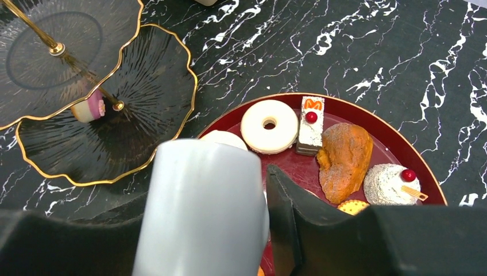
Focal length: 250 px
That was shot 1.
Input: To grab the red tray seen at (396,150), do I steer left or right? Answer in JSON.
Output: {"answer": "right"}
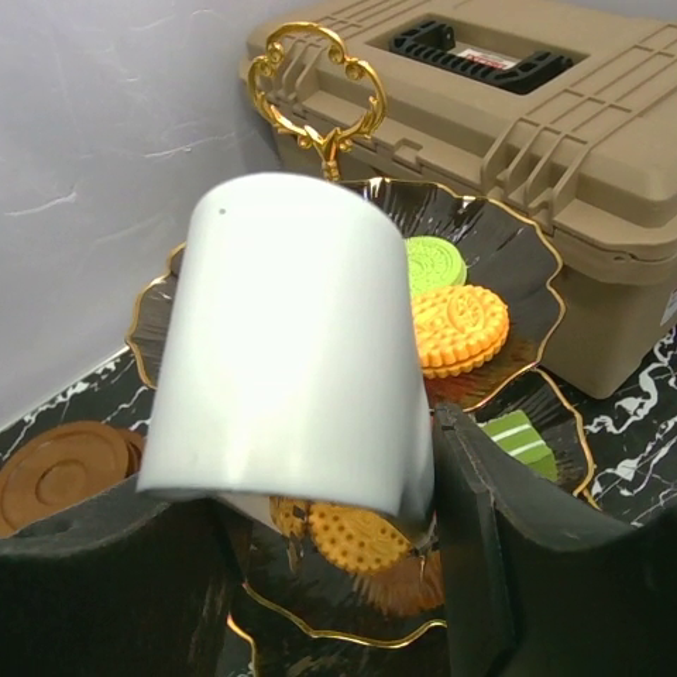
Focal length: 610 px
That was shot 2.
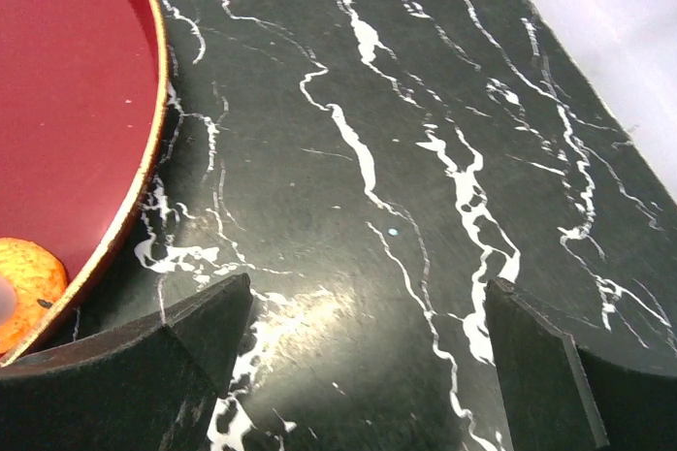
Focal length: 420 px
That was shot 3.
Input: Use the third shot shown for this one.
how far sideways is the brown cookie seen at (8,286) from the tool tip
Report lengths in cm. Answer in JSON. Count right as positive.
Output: {"right_cm": -12}
